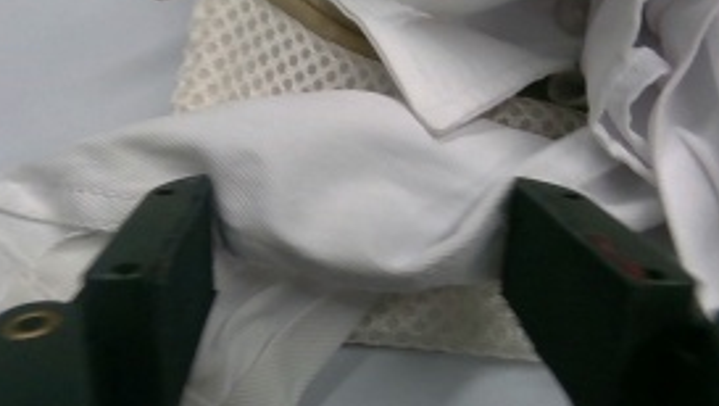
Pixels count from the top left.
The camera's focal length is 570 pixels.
Input: Tell me how far it is between point (625, 394) and point (388, 130). Use cm.
Output: 5.2
Input: Are the camera and point (80, 351) more than 9.9 cm apart? Write 1 for yes and 0 for no.
Output: 0
Input: Give me the range from the camera to point (625, 394). Use cm.
Output: 7.1
Input: At what distance from the camera does point (388, 130) appear, in cm?
Output: 9.8
Input: What's the as-the-crow-flies distance from point (246, 315) to point (607, 148), in cm?
Output: 7.2
Input: Tell me the distance from the camera to point (472, 143). Use cm.
Output: 10.3
Input: Depth to point (246, 315), please. Use cm.
Output: 9.7
